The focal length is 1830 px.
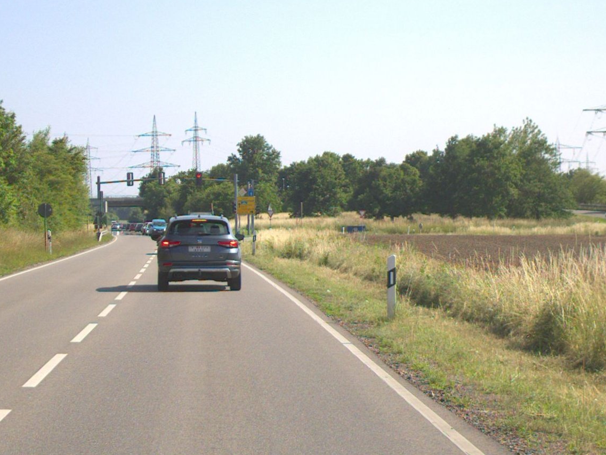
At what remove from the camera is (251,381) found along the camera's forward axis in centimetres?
1698

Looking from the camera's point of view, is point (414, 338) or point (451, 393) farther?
point (414, 338)

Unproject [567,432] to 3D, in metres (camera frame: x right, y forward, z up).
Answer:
(1.90, 13.17, -1.46)

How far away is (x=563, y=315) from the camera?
75.1ft

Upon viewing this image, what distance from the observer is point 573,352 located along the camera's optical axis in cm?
2197

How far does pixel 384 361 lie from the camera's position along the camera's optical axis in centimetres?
1927

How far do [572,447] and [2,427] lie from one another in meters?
4.02

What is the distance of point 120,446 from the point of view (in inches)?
474

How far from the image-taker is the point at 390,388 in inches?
649

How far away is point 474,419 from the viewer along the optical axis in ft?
46.2

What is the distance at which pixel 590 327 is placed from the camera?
22.1 meters

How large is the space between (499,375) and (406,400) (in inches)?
112

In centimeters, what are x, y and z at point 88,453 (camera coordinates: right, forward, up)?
(-139, 1185, -146)

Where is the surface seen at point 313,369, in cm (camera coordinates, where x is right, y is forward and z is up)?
(10, 1842, -142)

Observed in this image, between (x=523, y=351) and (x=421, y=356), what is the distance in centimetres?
274

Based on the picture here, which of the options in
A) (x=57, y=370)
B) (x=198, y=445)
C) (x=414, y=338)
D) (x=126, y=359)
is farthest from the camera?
(x=414, y=338)

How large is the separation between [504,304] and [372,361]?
10075mm

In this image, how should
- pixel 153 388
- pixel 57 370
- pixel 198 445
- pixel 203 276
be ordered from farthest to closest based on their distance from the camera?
pixel 203 276
pixel 57 370
pixel 153 388
pixel 198 445

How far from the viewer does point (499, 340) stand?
2394 centimetres

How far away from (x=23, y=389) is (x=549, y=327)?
30.4ft

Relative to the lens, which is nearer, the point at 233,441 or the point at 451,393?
the point at 233,441

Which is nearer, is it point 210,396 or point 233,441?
point 233,441

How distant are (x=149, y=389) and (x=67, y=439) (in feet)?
12.2
